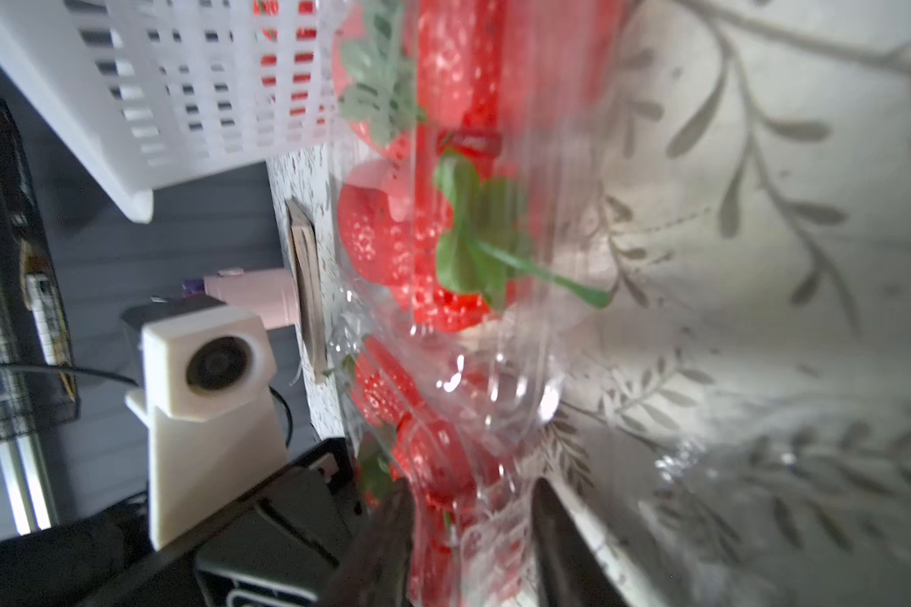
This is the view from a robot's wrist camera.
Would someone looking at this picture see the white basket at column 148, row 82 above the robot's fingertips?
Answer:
Yes
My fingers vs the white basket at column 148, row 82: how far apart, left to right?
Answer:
Left: 131 mm
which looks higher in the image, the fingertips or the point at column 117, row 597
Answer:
The fingertips
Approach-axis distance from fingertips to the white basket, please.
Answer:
94 mm
